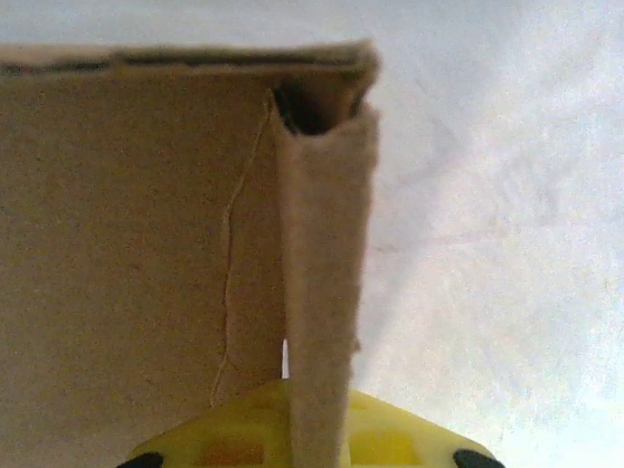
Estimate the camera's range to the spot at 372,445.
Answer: Approximately 7 cm.
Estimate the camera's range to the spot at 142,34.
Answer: Approximately 8 cm.
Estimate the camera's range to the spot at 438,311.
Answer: Approximately 13 cm.
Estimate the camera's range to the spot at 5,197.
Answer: Approximately 7 cm.
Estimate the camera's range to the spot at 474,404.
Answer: Approximately 14 cm.
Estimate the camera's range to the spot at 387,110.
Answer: Approximately 10 cm.
